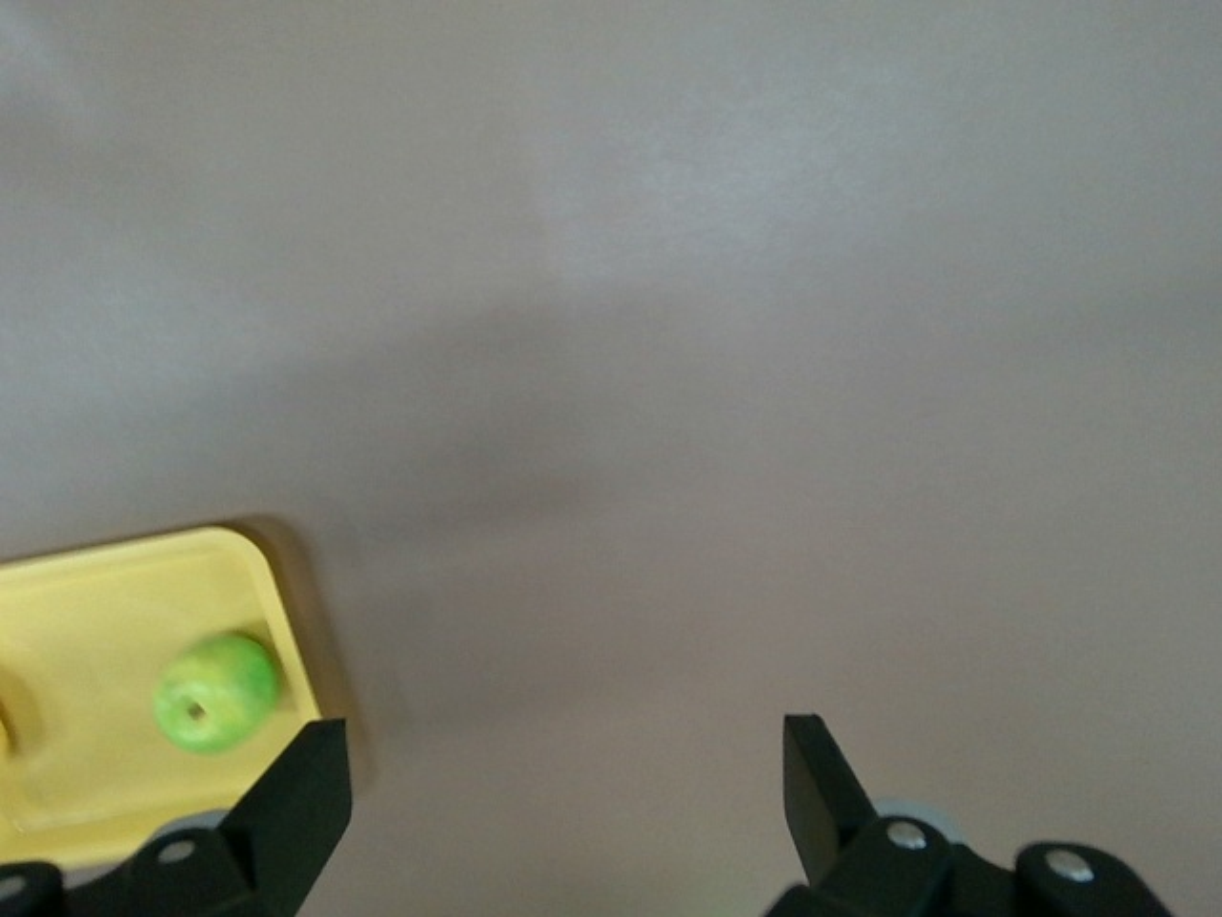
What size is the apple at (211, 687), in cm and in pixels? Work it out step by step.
Actual size ≈ 7.6 cm
Edges: (184, 651), (247, 736)
Apparent size = √((247 − 184)² + (736 − 651)²) = 106 px
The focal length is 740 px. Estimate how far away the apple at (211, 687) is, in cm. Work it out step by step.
Depth = focal length × actual size / apparent size = 740 × 7.6 / 106 = 53.1 cm
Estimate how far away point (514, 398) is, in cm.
53.4
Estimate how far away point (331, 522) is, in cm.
56.0
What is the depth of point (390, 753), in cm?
61.6
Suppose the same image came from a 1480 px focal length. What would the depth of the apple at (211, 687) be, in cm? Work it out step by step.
Depth = focal length × actual size / apparent size = 1480 × 7.6 / 106 = 106.1 cm
